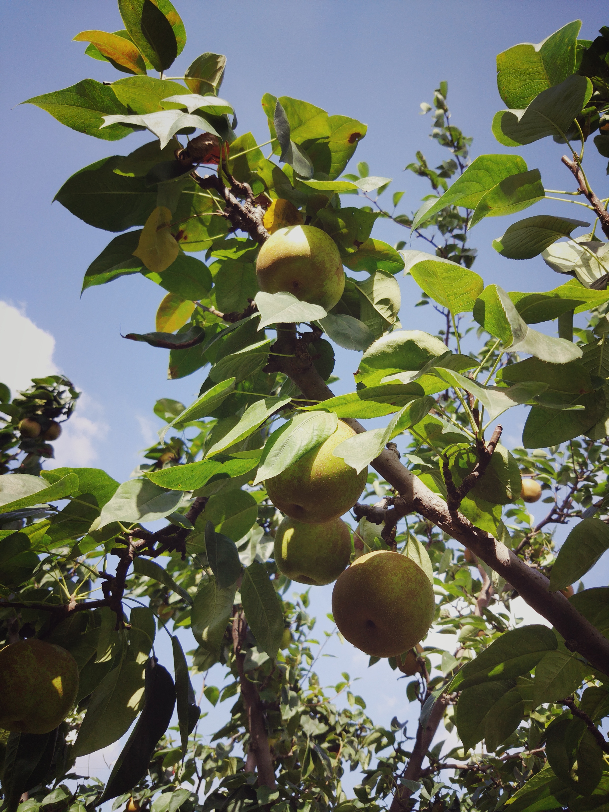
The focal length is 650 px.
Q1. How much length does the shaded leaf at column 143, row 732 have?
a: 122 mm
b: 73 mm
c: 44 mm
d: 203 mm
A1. a

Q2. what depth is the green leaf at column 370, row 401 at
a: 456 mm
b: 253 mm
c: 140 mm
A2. a

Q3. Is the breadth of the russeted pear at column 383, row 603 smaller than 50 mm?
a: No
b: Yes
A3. a

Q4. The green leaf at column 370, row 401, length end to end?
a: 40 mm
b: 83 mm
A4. b

